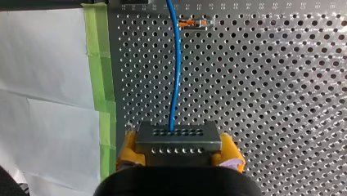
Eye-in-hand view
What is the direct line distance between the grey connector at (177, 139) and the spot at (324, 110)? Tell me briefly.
0.383 m
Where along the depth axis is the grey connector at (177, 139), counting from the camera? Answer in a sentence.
It's roughly 0.126 m from the lens.
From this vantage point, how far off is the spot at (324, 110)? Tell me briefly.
About 0.416 m.
